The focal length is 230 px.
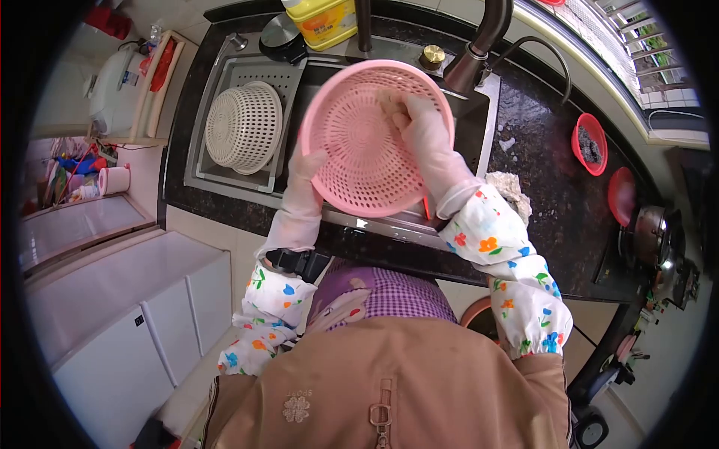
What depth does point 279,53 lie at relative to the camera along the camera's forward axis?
1.246 ft

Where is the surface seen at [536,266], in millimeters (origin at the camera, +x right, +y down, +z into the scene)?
(221, 57, 240)

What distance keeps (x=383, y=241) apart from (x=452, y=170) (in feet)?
0.78

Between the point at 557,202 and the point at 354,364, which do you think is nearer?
the point at 354,364

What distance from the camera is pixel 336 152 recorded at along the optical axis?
0.39 meters

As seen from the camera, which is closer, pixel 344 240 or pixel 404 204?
pixel 404 204

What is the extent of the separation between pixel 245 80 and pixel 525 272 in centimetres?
73.3

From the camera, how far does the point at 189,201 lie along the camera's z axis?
0.48 metres

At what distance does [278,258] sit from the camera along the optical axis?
12.59 inches

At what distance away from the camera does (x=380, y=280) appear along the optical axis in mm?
416

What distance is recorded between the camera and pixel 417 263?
19.64 inches

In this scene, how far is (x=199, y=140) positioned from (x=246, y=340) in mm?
526

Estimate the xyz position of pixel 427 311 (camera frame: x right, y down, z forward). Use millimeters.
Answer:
(94, 140, 339)

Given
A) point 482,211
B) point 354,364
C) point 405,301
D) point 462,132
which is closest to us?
point 354,364

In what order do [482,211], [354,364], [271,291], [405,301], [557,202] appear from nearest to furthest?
[354,364] < [482,211] < [271,291] < [405,301] < [557,202]

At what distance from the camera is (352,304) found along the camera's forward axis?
361 mm

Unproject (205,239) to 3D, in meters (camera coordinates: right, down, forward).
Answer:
(-1.184, 0.121, 1.357)

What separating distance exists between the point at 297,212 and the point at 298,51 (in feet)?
1.27

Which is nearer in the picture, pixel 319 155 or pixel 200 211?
pixel 319 155

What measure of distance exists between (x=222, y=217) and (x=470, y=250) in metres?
0.55

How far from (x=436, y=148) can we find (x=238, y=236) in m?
1.55

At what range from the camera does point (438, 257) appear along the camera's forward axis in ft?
1.60

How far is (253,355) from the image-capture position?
0.23 m
